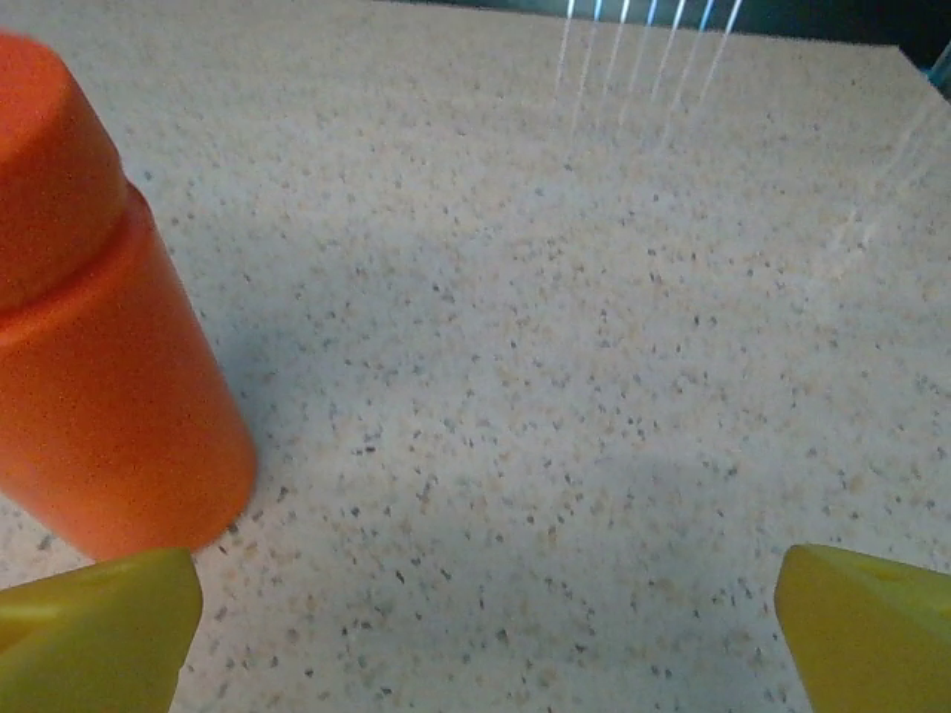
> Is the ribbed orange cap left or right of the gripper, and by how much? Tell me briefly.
My estimate is 0.060m left.
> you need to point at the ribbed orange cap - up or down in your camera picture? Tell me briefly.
Shift up.
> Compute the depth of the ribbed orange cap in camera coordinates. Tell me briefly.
It's about 0.081m away.
